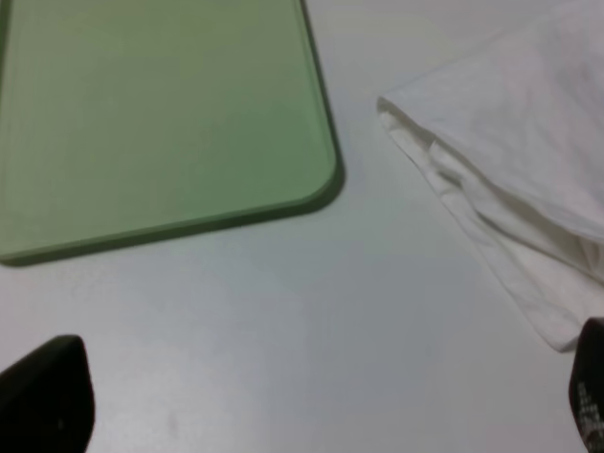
- the spot at pixel (x=127, y=231) depth estimate: 15.3 inches
- the spot at pixel (x=258, y=71) depth: 17.7 inches
- the spot at pixel (x=257, y=11) camera distance: 19.0 inches
- front-most of the spot at pixel (x=352, y=170), the spot at pixel (x=220, y=433): the spot at pixel (x=220, y=433)
- the spot at pixel (x=438, y=89) distance from viewpoint: 16.1 inches
